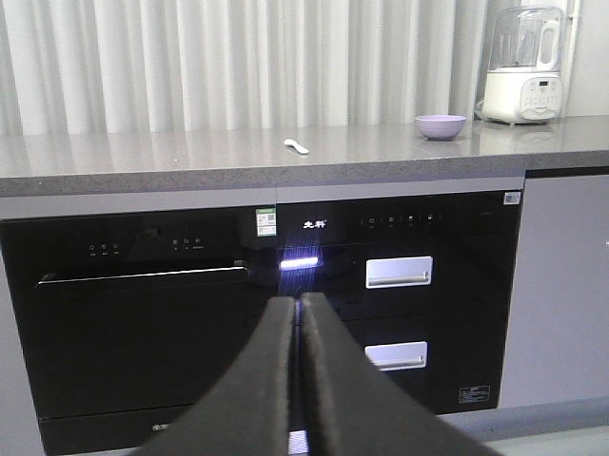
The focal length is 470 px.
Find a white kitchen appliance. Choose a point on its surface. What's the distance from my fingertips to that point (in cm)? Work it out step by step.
Where the fingertips would meet: at (295, 325), depth ≈ 12.0 cm
White kitchen appliance: at (523, 92), depth ≈ 147.8 cm
Forward = object depth - fingertip depth = 147.8 - 12.0 = 135.8 cm
Right of the fingertips ≈ 71.2 cm
Down from the fingertips ≈ -39.0 cm
Distance = √(forward² + right² + down²) = √(135.8² + 71.2² + (-39.0)²) = 158.2 cm
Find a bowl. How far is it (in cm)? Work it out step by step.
Pixel: (439, 127)
Edges: (418, 127), (461, 127)
Size in the image = 461 - 418 = 43 px
Actual size ≈ 11.1 cm
Depth = focal length · actual size / size in the image = 470 · 11.1 / 43 = 121.3 cm
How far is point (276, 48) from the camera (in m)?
1.582
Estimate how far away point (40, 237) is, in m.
1.001
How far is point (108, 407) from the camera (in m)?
1.137
